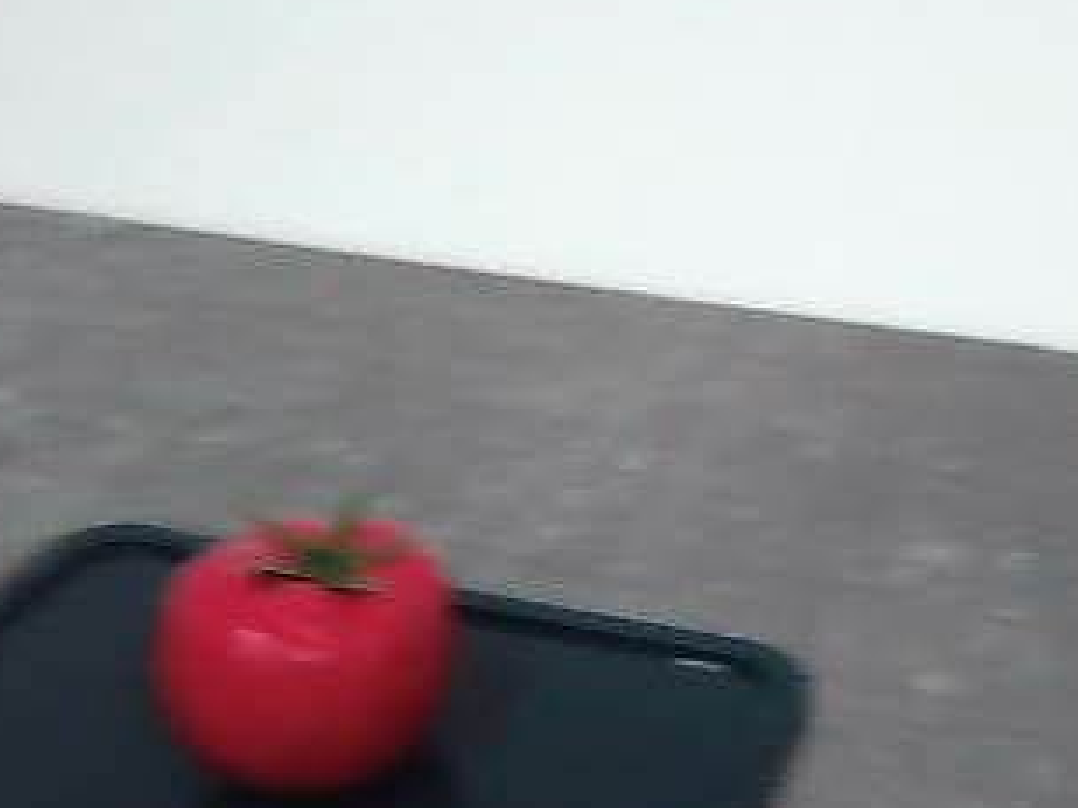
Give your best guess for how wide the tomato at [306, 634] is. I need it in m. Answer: 0.080
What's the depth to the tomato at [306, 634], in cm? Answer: 40.6
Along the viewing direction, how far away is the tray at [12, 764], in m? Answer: 0.450
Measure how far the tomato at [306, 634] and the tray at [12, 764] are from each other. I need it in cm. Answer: 11.1
